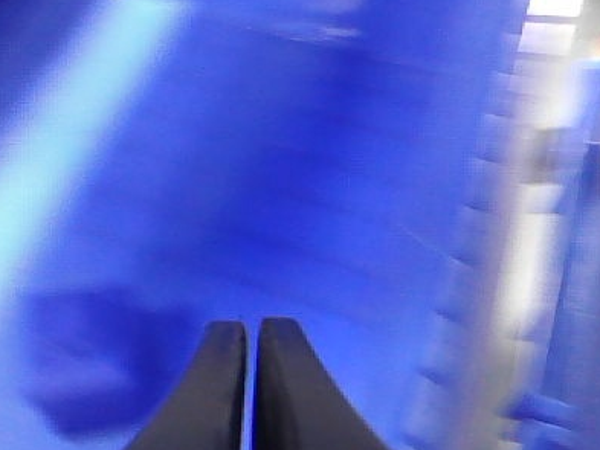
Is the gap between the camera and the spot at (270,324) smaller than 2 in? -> no
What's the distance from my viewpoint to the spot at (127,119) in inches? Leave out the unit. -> 18.6
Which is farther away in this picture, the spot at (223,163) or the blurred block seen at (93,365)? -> spot at (223,163)
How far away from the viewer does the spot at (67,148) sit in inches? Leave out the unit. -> 18.1
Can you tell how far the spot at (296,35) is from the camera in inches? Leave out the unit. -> 19.2
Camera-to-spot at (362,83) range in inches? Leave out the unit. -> 19.2
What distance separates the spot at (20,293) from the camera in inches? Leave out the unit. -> 15.9
